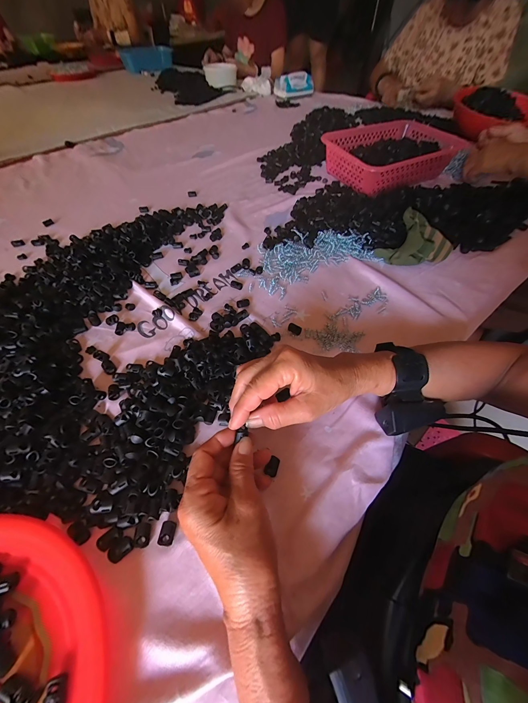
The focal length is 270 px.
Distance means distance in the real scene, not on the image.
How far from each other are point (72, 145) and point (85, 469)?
0.979 meters

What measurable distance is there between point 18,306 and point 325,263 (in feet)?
1.608

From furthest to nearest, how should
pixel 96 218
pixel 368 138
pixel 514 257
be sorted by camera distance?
pixel 368 138, pixel 96 218, pixel 514 257

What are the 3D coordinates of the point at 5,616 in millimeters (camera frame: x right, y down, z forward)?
(-212, 217, 218)

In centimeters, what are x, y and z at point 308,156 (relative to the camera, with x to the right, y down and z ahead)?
(12.2, -53.7, 73.3)

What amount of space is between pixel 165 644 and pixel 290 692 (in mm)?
109

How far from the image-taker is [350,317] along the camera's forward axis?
41.4 cm

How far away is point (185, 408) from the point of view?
31.3cm

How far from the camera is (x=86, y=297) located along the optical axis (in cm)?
42.3

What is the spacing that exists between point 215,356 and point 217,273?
198 millimetres

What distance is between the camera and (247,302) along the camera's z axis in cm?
42.9

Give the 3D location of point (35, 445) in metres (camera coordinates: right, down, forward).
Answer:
(-0.247, 0.101, 0.287)

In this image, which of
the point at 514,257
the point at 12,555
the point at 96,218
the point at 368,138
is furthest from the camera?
the point at 368,138

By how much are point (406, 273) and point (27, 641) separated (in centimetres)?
63.2

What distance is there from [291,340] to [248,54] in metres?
1.705

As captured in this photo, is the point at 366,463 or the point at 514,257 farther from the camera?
the point at 514,257

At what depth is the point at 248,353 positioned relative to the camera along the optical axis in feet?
1.202

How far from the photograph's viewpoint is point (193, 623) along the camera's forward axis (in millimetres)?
221

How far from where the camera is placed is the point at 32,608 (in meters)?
0.227

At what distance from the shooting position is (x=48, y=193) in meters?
0.637

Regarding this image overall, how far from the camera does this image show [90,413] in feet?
1.045

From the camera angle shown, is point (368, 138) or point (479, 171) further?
point (368, 138)

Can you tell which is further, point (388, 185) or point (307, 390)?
point (388, 185)
